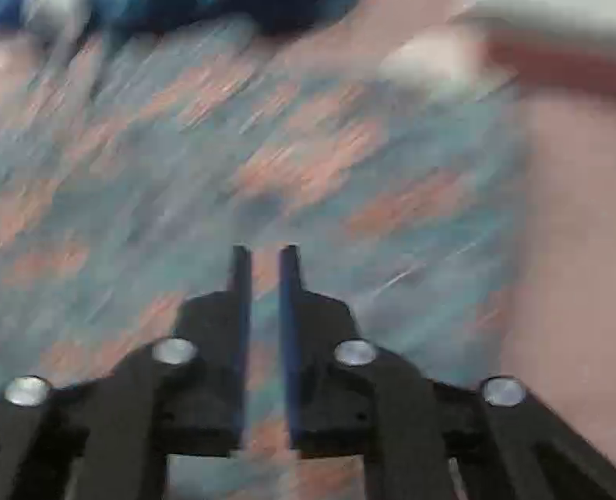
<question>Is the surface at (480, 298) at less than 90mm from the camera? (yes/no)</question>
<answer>No.</answer>
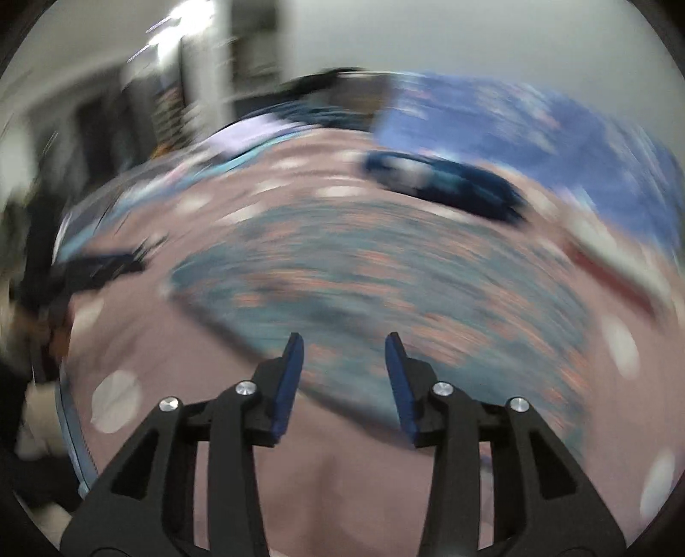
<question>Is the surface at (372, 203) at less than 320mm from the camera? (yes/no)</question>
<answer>No.</answer>
